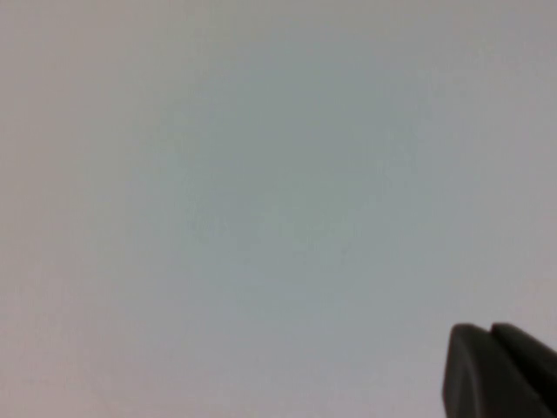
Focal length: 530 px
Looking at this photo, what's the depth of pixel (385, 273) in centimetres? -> 33.0 centimetres.
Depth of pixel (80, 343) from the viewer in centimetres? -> 34.8 centimetres.
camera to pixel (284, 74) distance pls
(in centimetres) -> 33.3 centimetres.
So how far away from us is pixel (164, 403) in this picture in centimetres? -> 34.4 centimetres.
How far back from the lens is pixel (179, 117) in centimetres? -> 33.8 centimetres.
